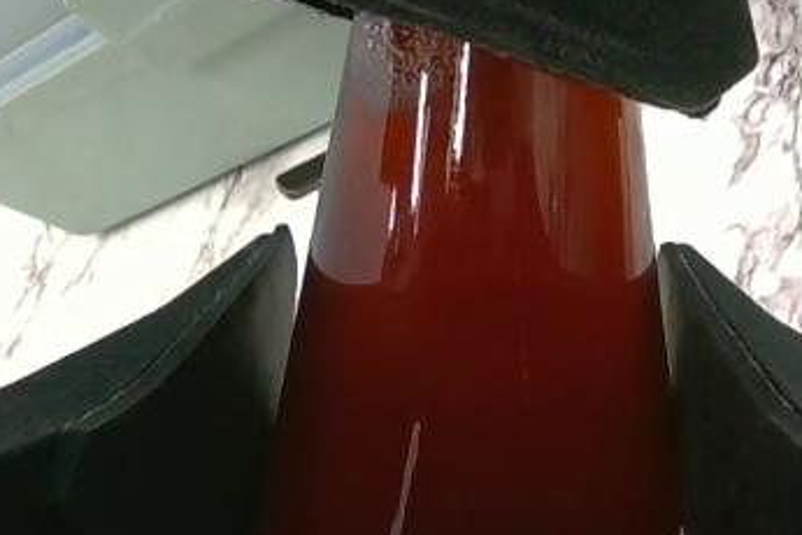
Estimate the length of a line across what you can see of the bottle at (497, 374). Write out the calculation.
Physical size ≈ 5.2 cm
Edge pixels: (292, 352), (669, 394)
Size in the image = √((669 - 292)² + (394 - 352)²) = 379 px
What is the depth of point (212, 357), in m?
0.107
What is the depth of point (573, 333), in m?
0.117
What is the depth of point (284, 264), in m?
0.140
